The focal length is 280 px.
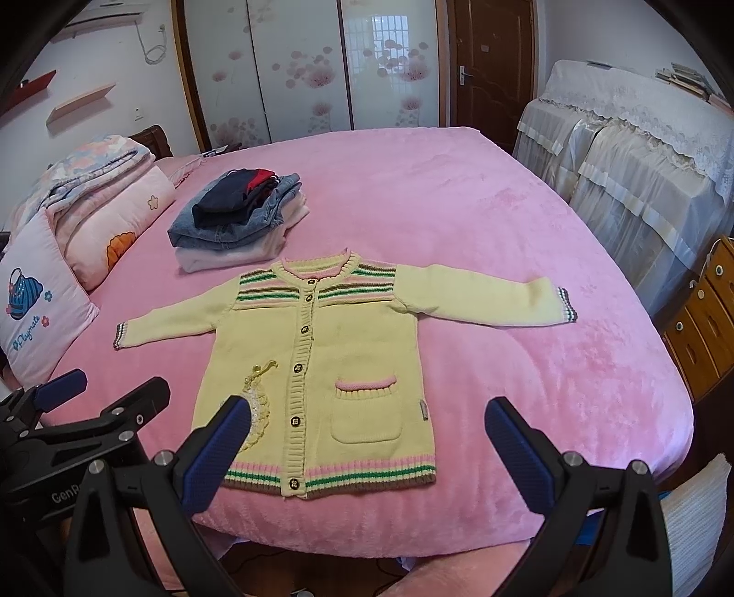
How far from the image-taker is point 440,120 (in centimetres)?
177.4

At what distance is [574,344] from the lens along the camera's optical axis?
13.46 inches

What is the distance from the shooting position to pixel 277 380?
0.349 m

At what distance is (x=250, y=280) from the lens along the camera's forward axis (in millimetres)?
482

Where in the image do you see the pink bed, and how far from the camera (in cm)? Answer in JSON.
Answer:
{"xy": [458, 192], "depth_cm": 67.7}

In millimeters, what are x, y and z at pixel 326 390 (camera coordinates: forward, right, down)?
(332, -50, 90)

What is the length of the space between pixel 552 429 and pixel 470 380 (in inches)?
5.06

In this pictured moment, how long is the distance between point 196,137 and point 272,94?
80.5 cm

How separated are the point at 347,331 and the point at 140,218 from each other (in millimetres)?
984

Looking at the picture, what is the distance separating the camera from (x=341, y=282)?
1.521ft

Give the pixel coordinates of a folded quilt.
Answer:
[91,197]

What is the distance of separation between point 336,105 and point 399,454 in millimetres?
2314

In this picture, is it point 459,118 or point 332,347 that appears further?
point 459,118

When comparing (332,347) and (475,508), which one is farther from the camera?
(332,347)

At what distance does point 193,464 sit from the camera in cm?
6.4

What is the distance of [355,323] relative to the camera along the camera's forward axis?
40.1 centimetres

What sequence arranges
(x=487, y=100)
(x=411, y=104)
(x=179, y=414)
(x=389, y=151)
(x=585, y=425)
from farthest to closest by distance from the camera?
(x=487, y=100)
(x=411, y=104)
(x=389, y=151)
(x=179, y=414)
(x=585, y=425)

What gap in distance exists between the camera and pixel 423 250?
0.515 metres

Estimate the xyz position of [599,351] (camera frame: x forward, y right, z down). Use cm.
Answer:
(32.3, 35.9, 5.3)

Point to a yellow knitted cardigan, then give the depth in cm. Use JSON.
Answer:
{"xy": [320, 354], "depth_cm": 36.8}
